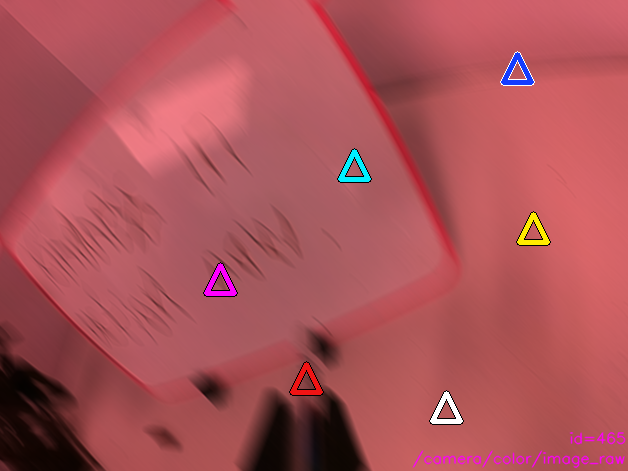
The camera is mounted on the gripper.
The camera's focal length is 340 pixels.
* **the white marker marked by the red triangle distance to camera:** 10.9cm
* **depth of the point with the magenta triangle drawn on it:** 29.2cm
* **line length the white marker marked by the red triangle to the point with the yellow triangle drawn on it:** 30.4cm
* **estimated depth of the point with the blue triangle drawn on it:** 41.6cm
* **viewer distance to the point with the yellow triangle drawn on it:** 29.6cm
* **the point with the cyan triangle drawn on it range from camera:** 23.7cm
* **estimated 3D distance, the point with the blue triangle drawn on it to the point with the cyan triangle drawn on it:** 40.8cm
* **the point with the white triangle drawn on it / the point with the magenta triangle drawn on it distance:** 23.5cm
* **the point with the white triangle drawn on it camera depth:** 25.9cm
